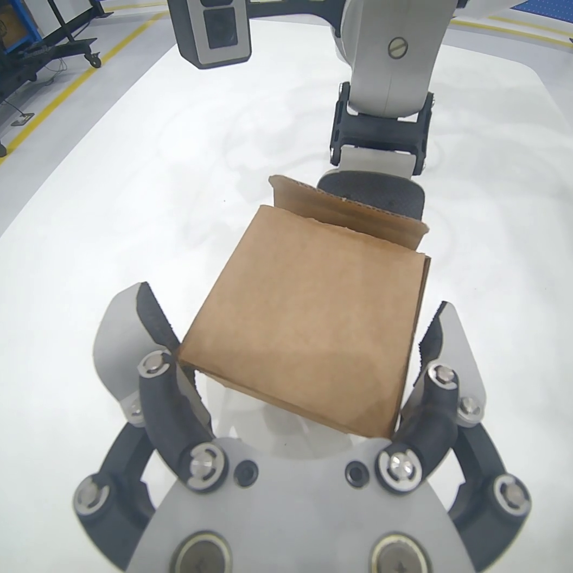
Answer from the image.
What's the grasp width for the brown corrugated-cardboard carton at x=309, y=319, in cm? Roughly 8.0 centimetres.
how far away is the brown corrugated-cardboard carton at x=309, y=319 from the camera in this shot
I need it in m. Close to 0.098 metres.
